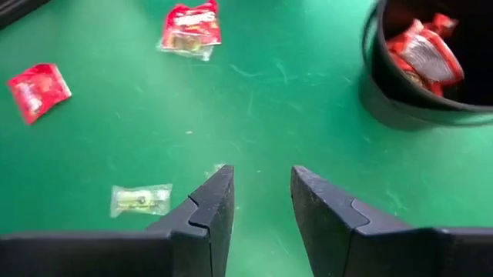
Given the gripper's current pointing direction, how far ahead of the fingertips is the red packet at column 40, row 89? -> It's 27.4 centimeters.
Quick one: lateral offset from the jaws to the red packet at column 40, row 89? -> Something like 31.5 centimeters left.
